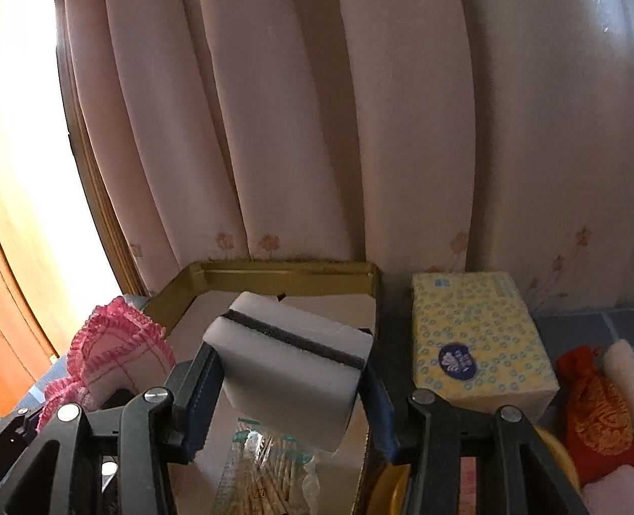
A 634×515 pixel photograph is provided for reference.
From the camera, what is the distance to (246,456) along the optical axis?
5.84 inches

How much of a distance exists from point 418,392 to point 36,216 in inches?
49.78

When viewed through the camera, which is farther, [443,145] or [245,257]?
[245,257]

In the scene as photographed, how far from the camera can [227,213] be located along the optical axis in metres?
0.28

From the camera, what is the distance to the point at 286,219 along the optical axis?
10.36 inches

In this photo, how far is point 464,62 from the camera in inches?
6.19

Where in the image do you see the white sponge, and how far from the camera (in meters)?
(292,362), 0.094 meters

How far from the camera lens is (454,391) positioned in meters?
0.15

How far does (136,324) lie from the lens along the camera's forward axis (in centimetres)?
14.8

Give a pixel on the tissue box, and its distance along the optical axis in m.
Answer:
(476, 337), 0.175 m

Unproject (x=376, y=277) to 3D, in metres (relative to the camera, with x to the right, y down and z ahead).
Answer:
(0.051, 0.017, 0.263)

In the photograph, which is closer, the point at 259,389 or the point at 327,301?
the point at 259,389

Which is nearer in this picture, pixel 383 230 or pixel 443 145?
pixel 443 145

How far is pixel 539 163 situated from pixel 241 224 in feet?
0.88

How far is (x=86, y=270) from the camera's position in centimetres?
80.2

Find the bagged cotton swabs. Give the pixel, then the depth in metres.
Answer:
(263, 499), 0.117 metres

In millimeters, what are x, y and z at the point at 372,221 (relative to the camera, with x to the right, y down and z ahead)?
(45, -29, 248)

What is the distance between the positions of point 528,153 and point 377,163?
12.2cm

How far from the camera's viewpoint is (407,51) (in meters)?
0.16

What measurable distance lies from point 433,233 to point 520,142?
10.3cm
